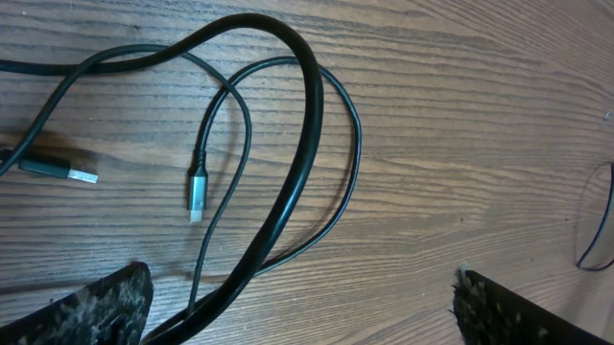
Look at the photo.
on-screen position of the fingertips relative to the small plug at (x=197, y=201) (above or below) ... Below
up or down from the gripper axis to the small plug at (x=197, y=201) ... Down
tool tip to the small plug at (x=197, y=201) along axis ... 9.0 centimeters
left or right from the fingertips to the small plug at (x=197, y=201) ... Left
